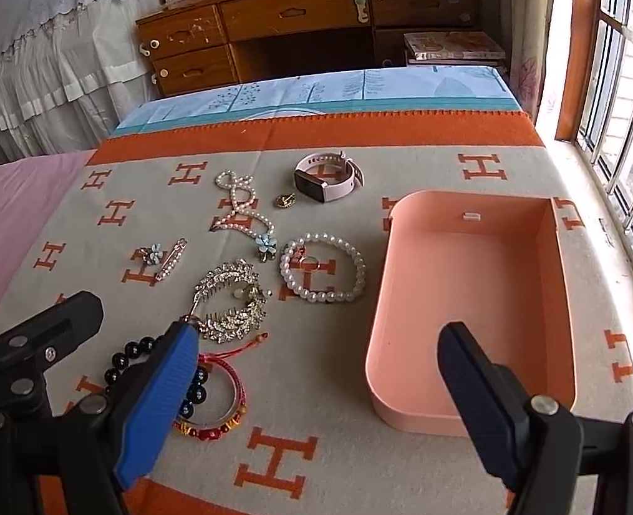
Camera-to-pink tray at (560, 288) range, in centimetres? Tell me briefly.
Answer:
22.1 centimeters, roughly.
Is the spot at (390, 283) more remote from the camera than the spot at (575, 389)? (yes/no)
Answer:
yes
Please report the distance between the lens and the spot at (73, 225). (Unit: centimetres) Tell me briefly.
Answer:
About 43.6 centimeters.
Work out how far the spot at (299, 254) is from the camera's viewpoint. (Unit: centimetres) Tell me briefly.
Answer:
I'd estimate 33.6 centimeters.
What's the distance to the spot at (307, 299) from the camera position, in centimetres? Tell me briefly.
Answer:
Roughly 30.5 centimeters from the viewpoint.
